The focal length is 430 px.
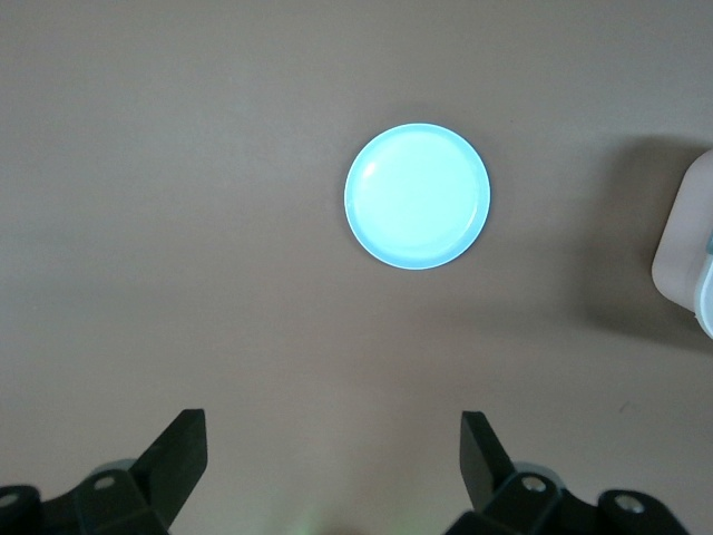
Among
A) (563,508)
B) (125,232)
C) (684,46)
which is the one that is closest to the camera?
(563,508)

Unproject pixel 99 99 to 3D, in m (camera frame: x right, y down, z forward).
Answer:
(-0.360, -0.238, 0.591)

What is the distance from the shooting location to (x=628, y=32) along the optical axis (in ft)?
1.685

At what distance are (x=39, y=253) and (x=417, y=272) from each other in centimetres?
56.3

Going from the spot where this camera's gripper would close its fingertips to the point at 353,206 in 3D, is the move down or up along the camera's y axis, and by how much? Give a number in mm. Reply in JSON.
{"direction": "up", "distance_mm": 149}

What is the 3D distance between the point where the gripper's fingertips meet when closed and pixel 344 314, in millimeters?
450

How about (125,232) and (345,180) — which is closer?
(345,180)

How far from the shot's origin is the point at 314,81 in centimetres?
55.9

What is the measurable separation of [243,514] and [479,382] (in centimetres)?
43.6

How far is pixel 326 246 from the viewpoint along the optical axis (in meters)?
0.598

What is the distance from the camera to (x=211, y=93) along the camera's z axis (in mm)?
575

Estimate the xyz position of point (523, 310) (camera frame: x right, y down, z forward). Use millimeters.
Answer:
(222, 52, 588)

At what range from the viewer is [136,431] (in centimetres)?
68.4

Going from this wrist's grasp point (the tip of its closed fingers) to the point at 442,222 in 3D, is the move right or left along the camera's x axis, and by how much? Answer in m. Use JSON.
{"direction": "right", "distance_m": 0.119}

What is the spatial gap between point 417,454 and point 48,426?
59.6cm

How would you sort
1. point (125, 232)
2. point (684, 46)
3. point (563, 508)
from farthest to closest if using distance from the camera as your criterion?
point (125, 232)
point (684, 46)
point (563, 508)

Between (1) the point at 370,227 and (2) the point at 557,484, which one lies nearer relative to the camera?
(2) the point at 557,484

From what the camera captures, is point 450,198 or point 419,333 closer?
point 450,198

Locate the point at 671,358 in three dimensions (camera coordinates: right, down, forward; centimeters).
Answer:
(42.2, 11.7, 58.0)

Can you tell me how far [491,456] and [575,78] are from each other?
1.809ft

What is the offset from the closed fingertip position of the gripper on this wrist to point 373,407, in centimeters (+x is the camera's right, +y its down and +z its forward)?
(3.0, 13.7, 47.2)

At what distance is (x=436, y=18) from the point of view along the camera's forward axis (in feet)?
1.742

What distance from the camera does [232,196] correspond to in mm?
598

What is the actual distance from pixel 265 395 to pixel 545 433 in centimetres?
41.3

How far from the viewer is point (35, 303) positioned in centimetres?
65.9

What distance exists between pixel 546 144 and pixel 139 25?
555 millimetres

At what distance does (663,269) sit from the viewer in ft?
1.715
